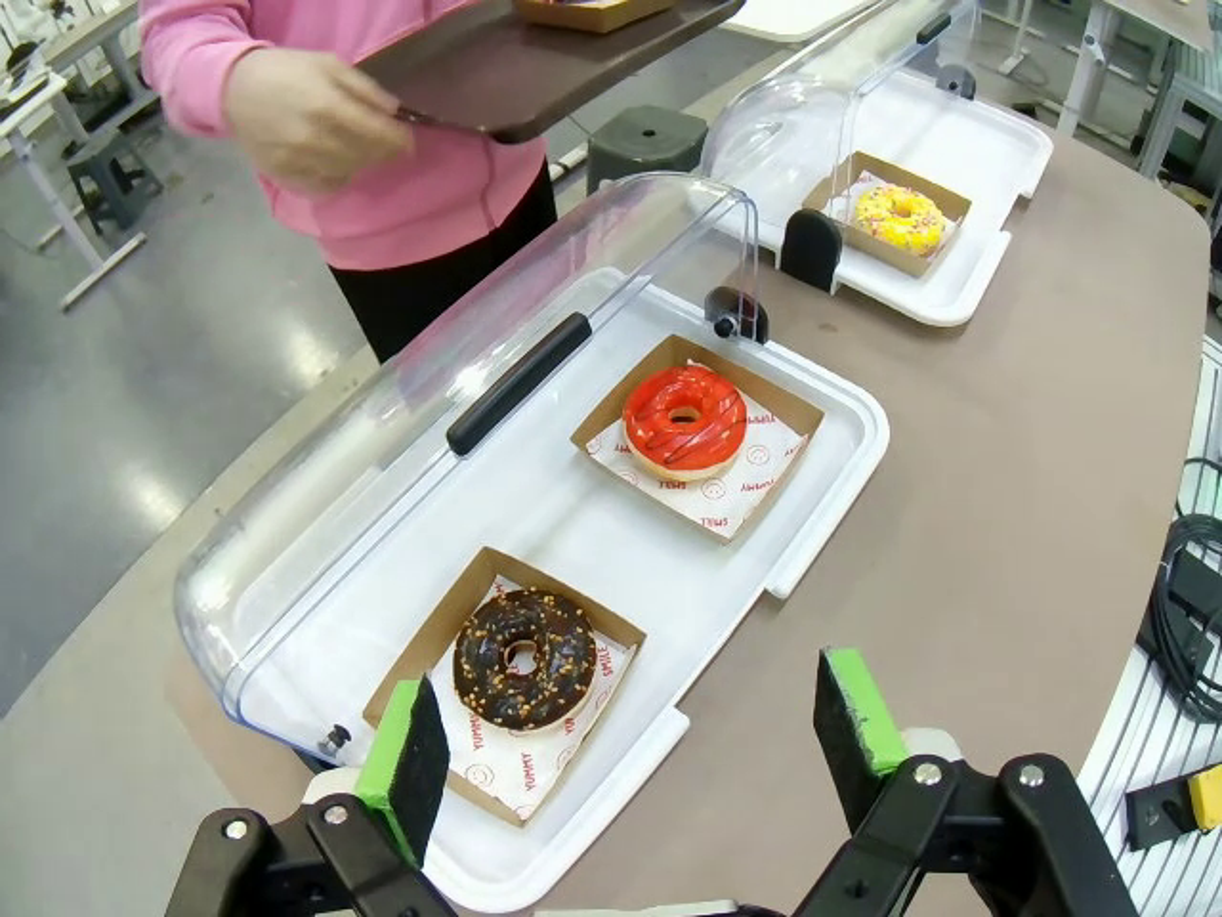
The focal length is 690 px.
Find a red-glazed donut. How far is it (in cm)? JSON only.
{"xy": [684, 415], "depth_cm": 51.3}
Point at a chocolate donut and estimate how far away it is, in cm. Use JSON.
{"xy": [527, 702], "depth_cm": 39.8}
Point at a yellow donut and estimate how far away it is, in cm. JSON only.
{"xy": [898, 214], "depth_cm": 61.2}
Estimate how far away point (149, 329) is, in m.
2.112
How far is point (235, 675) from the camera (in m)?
0.272
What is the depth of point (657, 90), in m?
2.536
